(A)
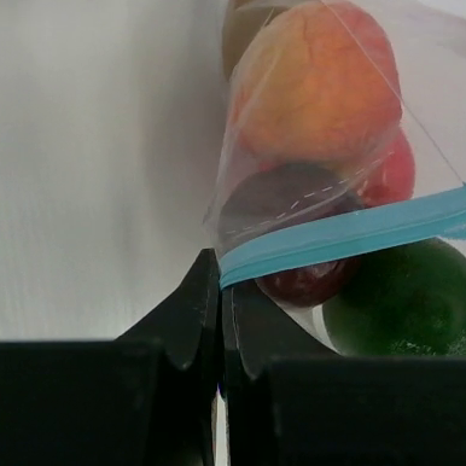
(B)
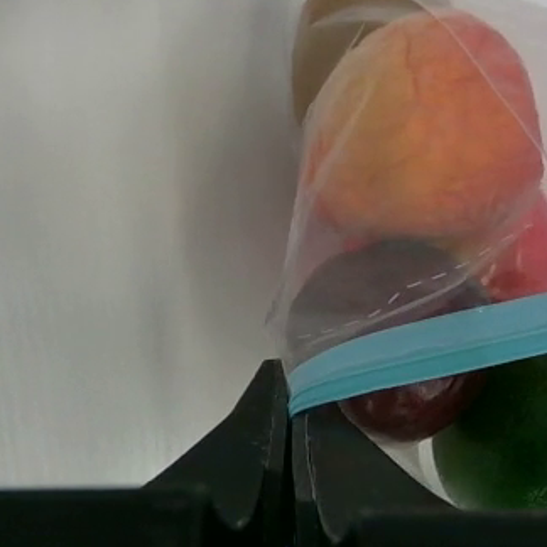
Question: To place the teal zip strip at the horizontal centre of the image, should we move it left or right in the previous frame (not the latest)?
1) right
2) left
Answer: 2

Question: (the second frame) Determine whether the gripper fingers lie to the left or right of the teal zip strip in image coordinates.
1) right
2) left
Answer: 2

